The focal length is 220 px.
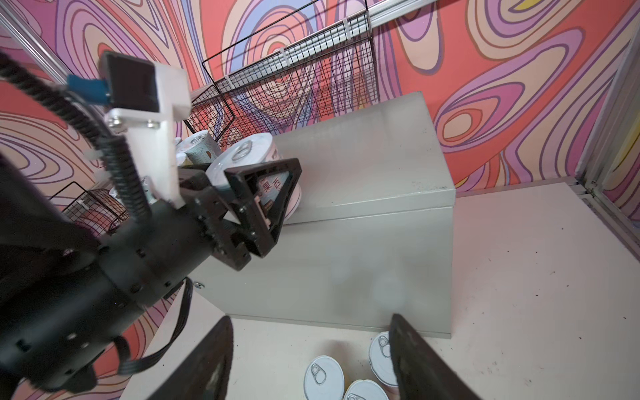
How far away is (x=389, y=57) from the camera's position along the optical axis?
472 millimetres

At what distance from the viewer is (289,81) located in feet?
1.792

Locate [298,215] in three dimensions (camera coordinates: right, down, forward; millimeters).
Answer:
(-10, 17, 264)

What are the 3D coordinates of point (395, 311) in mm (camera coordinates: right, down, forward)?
(152, 180, 384)

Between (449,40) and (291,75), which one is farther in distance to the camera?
(291,75)

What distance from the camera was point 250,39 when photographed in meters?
0.507

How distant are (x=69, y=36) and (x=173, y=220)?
2.527 feet

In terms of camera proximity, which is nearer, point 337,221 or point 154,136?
point 154,136

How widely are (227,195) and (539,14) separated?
58.8cm

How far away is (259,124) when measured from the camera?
638mm

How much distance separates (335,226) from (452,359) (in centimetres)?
34.1

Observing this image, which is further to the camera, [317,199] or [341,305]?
[341,305]

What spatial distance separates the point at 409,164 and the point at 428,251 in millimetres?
100

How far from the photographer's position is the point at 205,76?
0.578 m

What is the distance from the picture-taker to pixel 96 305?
4.99 inches

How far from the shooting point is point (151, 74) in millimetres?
140

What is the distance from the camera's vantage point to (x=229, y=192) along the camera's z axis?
0.169 m
